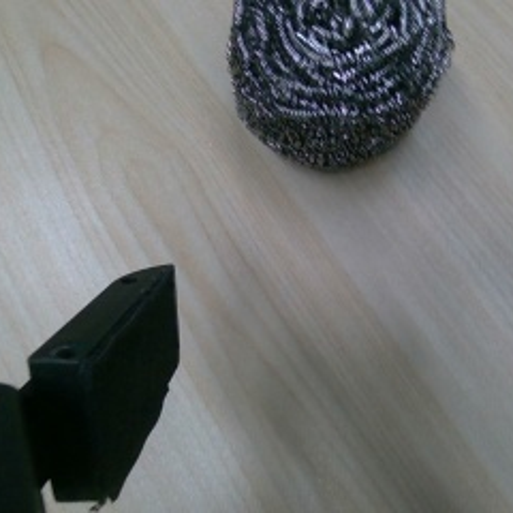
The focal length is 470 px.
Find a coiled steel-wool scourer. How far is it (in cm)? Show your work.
Location: (340, 60)
Edges: (234, 83), (437, 83)
Span in the image = 437 - 234 = 203 px
Real span ≈ 5.2 cm
Depth = focal length · real span / span in the image = 470 · 5.2 / 203 = 12.0 cm
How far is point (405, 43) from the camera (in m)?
0.11
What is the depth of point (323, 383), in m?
0.14
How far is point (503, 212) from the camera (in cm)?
14.4
